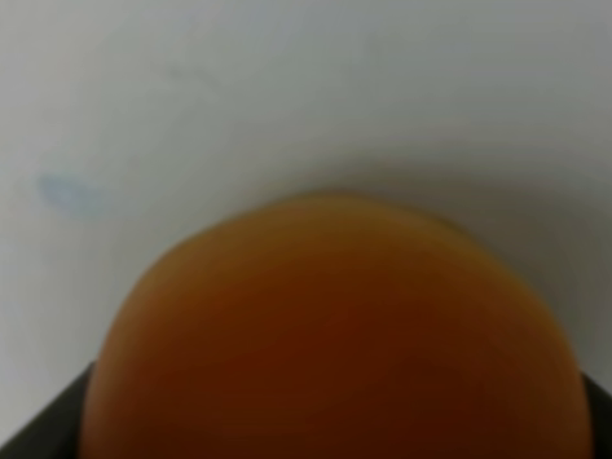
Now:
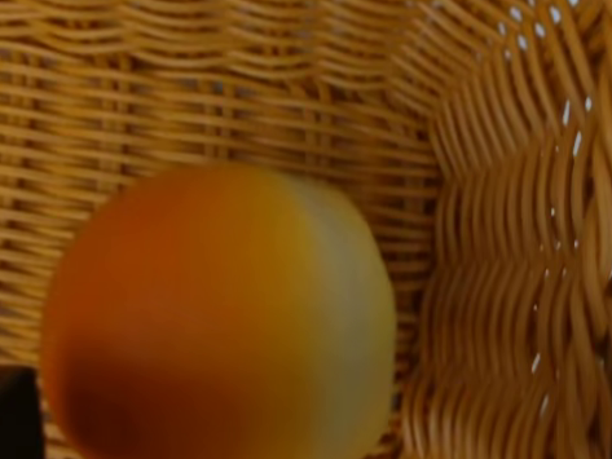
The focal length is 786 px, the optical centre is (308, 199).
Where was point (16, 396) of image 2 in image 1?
on the gripper
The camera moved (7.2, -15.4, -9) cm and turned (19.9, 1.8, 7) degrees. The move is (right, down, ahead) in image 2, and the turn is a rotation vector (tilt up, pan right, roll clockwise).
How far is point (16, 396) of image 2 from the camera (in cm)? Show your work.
Match in image 1: it moves with the camera, so can't triangulate
Estimated depth ≈ 10.2 cm
